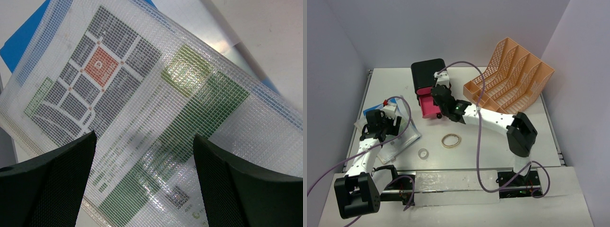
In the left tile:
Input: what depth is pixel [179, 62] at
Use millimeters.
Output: 183 millimeters
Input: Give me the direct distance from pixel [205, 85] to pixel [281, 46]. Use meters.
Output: 0.084 meters
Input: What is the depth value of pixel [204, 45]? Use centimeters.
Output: 17.6 centimeters
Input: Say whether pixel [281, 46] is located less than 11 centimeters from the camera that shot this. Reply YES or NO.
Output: NO
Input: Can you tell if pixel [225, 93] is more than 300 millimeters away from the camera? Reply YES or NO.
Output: NO
